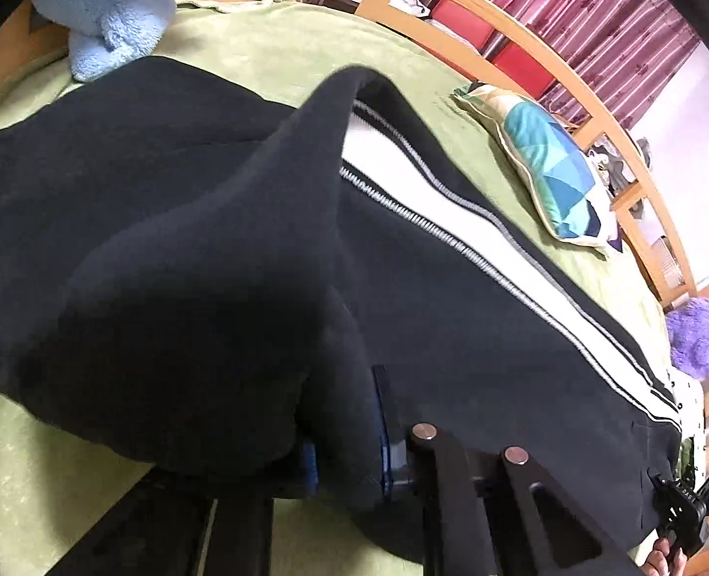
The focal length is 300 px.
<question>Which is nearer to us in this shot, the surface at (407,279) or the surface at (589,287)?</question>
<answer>the surface at (407,279)</answer>
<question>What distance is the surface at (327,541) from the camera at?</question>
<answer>87 millimeters</answer>
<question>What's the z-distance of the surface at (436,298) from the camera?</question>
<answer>161 millimeters</answer>
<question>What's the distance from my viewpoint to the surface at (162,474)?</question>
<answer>55 millimeters</answer>
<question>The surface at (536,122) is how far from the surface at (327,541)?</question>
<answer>525 millimeters</answer>
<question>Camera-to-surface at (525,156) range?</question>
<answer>349 millimeters</answer>
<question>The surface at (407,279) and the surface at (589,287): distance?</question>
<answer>372 millimeters</answer>
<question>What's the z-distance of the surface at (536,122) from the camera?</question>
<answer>351 millimeters</answer>
